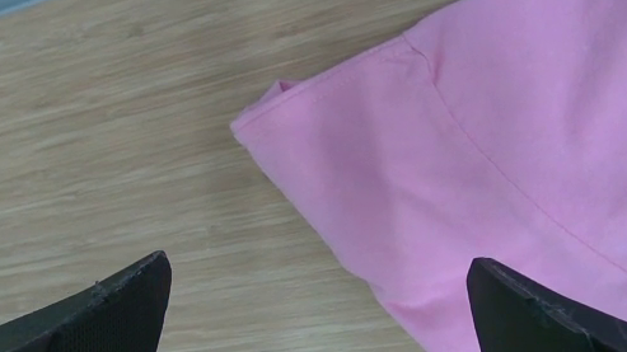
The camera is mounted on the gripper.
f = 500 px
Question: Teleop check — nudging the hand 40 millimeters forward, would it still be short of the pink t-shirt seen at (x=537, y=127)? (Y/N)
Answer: Y

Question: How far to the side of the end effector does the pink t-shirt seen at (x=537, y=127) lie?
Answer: Approximately 4 inches to the right.

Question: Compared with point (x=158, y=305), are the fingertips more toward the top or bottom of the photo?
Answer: The fingertips are closer to the top edge than point (x=158, y=305).

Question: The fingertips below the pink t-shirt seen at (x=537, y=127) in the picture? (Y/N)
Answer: Y.

